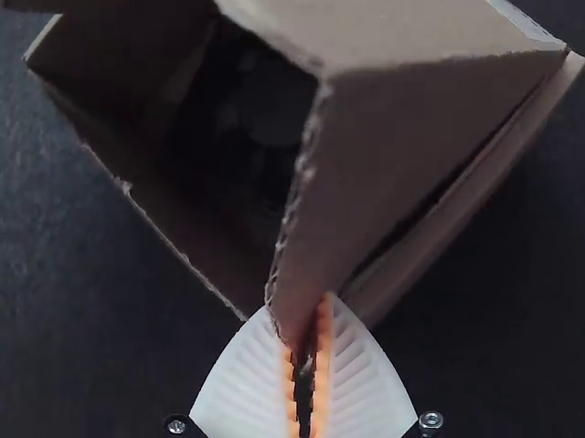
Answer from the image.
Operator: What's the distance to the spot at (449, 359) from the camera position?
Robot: 21 centimeters.
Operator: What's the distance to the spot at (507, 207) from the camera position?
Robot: 22 centimeters.
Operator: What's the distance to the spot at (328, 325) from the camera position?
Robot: 13 centimeters.
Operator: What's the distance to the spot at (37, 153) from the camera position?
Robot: 28 centimeters.
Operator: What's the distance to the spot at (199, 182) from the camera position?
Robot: 24 centimeters.
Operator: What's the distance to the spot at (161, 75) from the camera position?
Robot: 23 centimeters.
